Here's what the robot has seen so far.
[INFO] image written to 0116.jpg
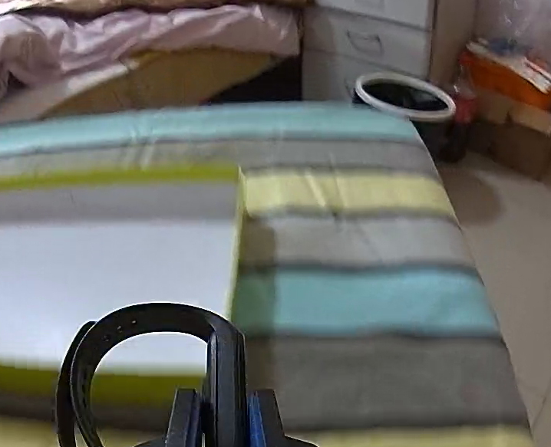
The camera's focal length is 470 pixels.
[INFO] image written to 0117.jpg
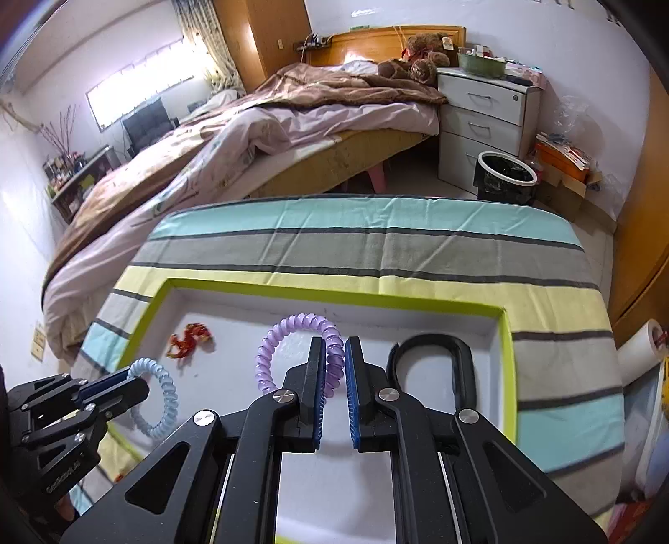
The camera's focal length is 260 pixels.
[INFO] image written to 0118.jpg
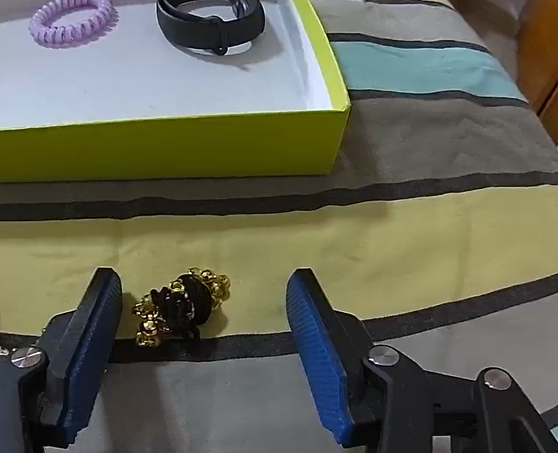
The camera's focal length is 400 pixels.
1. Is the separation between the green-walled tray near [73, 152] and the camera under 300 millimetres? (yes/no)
yes
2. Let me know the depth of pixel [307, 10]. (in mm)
The camera is separated from pixel [307, 10] by 163 millimetres.
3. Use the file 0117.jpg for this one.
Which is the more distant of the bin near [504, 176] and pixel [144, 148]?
Given the bin near [504, 176] and pixel [144, 148], the farther one from the lens is pixel [144, 148].
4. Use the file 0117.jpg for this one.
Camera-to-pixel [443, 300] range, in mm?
Pixel [443, 300] lies at roughly 145 millimetres from the camera.
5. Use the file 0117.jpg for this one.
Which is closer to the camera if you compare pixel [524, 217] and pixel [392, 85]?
Between pixel [524, 217] and pixel [392, 85], the one that comes first in depth is pixel [524, 217].
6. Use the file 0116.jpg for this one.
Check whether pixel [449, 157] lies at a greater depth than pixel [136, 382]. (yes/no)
yes
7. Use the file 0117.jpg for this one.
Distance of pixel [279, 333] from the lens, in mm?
The range from the camera to pixel [279, 333] is 139 millimetres.
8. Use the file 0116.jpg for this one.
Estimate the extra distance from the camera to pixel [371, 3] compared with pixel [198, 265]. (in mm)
From the camera, pixel [371, 3] is more distant than pixel [198, 265] by 851 millimetres.
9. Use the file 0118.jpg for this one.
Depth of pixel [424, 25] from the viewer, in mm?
From the lens, pixel [424, 25] is about 226 millimetres away.
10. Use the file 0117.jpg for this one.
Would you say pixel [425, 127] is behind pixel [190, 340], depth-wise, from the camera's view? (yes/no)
yes
